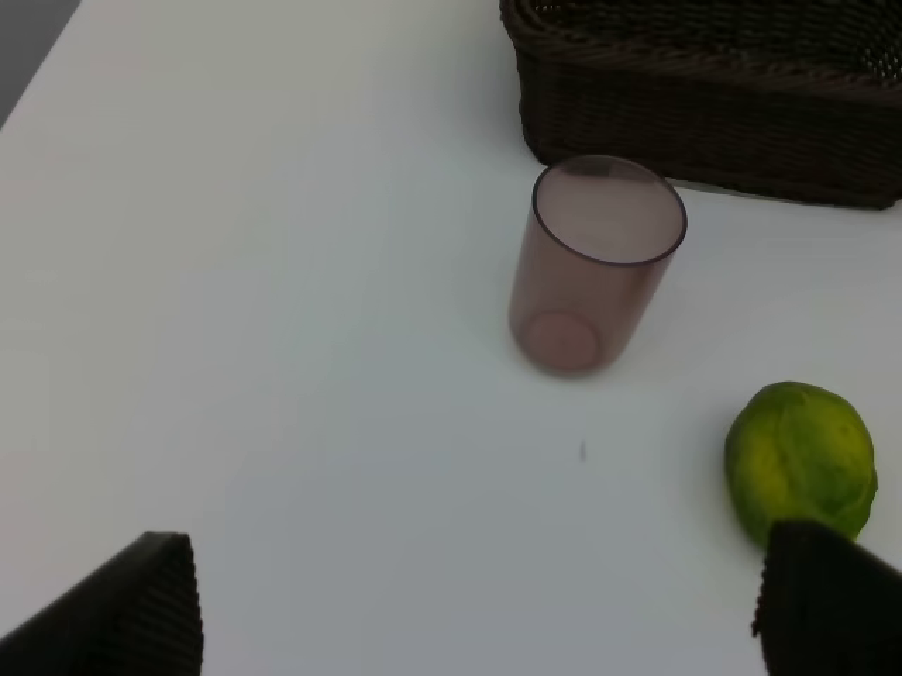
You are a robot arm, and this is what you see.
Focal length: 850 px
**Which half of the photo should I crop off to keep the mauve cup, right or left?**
left

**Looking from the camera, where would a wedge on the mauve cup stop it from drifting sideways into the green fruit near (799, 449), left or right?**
right

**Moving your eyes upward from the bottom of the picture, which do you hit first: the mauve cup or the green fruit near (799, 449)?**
the green fruit

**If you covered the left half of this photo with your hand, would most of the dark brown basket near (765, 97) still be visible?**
yes

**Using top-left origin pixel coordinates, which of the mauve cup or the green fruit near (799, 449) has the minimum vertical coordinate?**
the mauve cup

